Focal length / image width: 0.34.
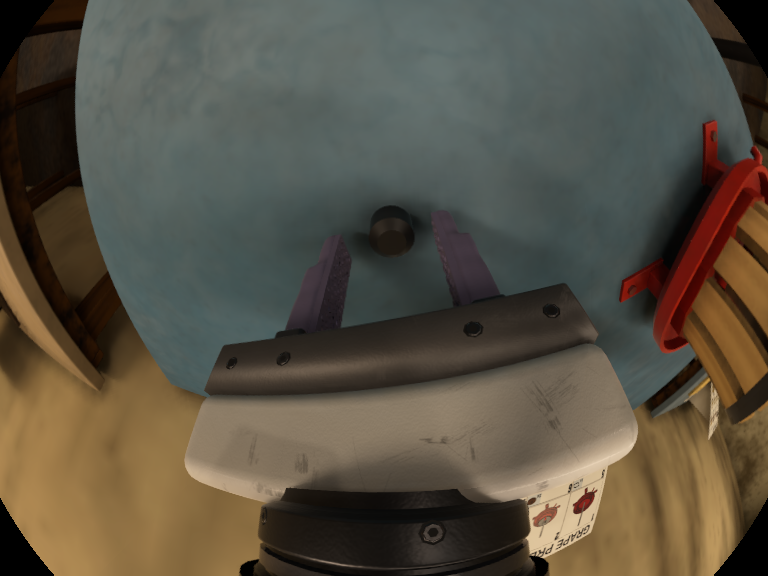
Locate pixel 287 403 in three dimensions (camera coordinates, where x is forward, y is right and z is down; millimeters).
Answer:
(55, -23, 27)

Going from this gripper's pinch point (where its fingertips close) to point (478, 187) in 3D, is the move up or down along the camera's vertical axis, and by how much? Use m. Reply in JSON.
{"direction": "up", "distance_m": 0.031}

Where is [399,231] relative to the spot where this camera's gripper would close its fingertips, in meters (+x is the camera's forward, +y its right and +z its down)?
(-0.011, 0.005, -0.001)

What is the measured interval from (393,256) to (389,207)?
0.096 ft

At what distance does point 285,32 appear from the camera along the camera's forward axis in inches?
3.28

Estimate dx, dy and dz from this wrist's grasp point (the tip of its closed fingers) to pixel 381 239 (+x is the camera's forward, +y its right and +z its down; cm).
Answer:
(-0.8, -0.4, 0.3)

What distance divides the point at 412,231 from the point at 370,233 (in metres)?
0.023

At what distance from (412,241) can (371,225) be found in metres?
0.025

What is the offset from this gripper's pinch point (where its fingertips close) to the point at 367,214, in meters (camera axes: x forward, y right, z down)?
(0.006, -0.013, -0.016)

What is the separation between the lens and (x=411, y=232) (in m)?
0.143

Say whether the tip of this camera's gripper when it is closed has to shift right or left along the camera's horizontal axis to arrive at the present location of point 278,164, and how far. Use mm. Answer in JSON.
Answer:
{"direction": "left", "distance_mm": 64}

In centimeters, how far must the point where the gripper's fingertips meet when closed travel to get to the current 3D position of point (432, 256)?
4.1

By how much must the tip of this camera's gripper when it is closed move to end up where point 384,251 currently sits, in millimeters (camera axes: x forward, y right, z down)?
(-3, -3, 9)

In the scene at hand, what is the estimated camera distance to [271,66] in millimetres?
96

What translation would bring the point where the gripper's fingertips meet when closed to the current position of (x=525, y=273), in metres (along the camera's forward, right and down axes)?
(0.035, 0.107, 0.018)

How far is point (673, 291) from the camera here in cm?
12.8

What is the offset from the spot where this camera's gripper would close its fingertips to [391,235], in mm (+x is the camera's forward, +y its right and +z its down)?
(-10, 1, 1)

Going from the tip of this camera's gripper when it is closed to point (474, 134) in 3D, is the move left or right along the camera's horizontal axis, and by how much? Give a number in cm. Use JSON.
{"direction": "right", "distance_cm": 4.7}

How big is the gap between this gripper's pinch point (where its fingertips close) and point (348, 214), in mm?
30

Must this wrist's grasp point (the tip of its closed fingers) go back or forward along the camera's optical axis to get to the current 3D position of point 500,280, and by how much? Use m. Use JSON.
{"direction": "forward", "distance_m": 0.039}
